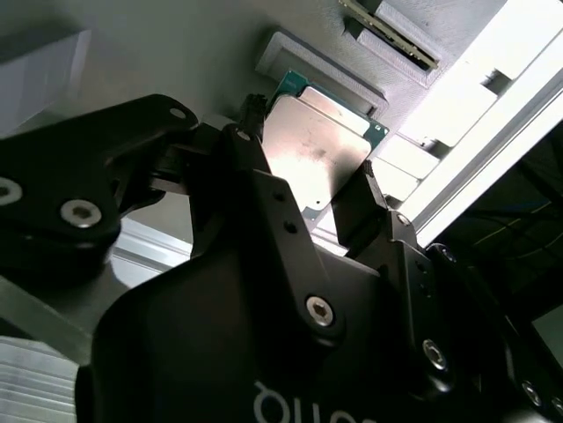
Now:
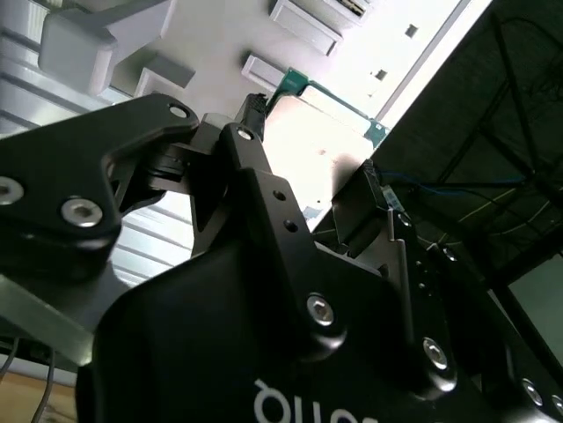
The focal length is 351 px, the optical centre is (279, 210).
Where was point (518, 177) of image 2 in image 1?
[540, 201]
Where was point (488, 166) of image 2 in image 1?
[506, 189]
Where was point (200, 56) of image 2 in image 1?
hidden
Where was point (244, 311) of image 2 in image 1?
on the gripper
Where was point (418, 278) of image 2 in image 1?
on the gripper
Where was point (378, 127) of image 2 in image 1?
moved
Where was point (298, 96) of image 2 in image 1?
moved
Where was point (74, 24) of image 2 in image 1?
out of view
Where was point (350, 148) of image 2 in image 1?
moved
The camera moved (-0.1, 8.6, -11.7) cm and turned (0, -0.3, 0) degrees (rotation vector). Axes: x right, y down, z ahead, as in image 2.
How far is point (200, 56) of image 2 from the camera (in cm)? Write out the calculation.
Match in image 1: hidden, so can't triangulate
Estimated depth: about 28.7 cm
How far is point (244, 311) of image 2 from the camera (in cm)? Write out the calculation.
Match in image 1: it moves with the camera, so can't triangulate
Estimated depth: about 6.9 cm
